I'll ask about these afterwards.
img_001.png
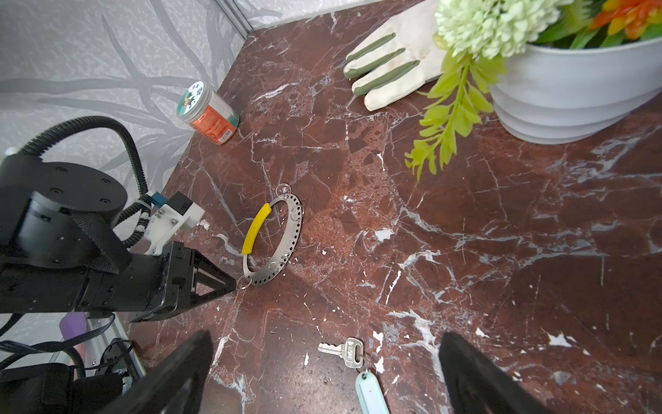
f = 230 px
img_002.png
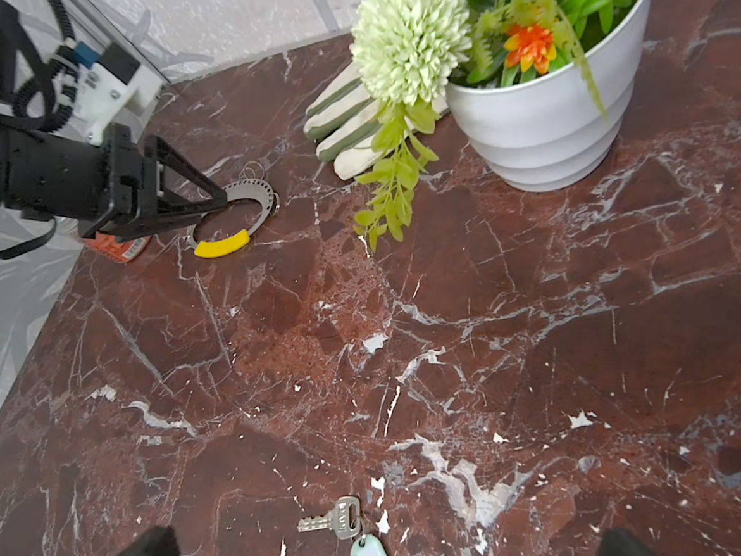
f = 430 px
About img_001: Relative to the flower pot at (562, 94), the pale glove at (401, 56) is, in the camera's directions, 2.0 in left, 5.0 in up and 6.6 in forward.
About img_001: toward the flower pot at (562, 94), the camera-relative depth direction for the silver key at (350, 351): closer
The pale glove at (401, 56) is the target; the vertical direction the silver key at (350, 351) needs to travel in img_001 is up.
